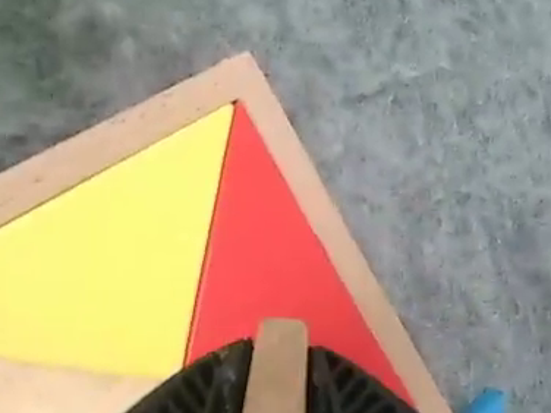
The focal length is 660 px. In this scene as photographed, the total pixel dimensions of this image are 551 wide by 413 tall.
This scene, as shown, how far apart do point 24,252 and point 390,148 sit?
4.35 inches

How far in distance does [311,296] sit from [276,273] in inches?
0.47

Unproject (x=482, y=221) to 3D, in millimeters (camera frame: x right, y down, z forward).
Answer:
(68, 5, 216)

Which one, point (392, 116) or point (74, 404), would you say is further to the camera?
point (392, 116)

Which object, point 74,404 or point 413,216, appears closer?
point 74,404

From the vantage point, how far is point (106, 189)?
154 millimetres

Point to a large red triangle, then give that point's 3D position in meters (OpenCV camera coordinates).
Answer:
(276,274), at (0.000, 0.018, 0.170)

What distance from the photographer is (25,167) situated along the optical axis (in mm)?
147

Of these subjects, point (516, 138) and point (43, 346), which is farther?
point (516, 138)

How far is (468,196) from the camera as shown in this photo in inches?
8.47

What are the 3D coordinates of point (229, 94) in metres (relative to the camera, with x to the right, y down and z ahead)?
(-0.012, -0.028, 0.172)

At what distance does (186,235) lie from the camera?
0.161 metres

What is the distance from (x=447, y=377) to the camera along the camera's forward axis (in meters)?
0.202

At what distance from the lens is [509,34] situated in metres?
0.232

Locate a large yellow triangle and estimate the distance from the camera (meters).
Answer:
(78, 274), 0.149 meters

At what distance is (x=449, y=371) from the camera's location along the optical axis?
0.202m

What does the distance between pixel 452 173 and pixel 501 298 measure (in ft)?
0.146

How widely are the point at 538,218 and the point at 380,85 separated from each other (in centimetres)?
7.5

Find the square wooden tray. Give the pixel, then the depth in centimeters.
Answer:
(32, 183), 14.7 centimeters

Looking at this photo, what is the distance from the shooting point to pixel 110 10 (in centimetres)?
17.3
